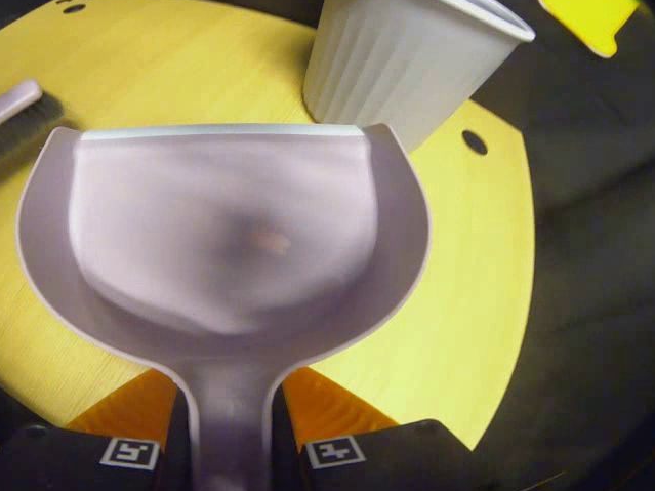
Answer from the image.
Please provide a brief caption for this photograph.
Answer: Gripper holding a dustpan above a table
Which one is closer up, the ribbed white garbage bin at (399, 66) or the point at (95, 421)? Tell me briefly.
Answer: Closer: the point at (95, 421)
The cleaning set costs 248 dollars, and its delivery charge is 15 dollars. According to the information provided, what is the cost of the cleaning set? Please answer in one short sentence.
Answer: The cleaning set costs 248 dollars.
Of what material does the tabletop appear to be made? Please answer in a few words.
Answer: Pale, yellowish wood
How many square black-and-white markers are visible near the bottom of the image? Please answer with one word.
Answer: Two
How far does the dustpan at (227, 238) lie from the point of view of this shot? Roughly is fine. Tell me briefly.
Answer: Somewhere near 163 mm.
